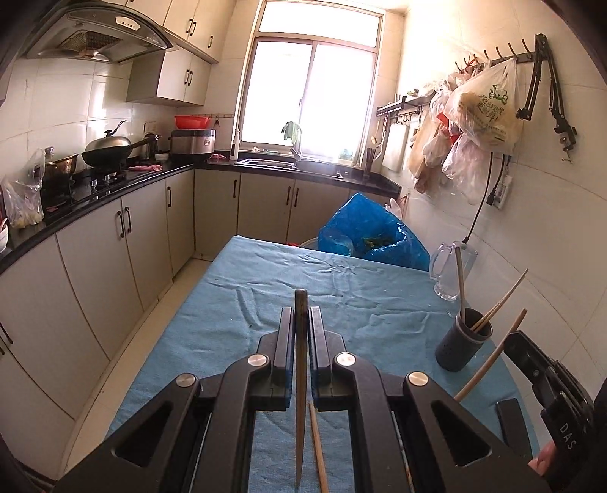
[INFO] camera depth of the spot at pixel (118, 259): 834 mm
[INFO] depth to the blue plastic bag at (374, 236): 940 mm
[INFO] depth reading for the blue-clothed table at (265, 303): 438 mm
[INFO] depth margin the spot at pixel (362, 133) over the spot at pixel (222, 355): 1519 mm
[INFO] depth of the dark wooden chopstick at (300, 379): 115 mm
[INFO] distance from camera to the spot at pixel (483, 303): 587 mm
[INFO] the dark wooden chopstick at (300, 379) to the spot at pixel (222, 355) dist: 246 mm
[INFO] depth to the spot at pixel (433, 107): 734 mm
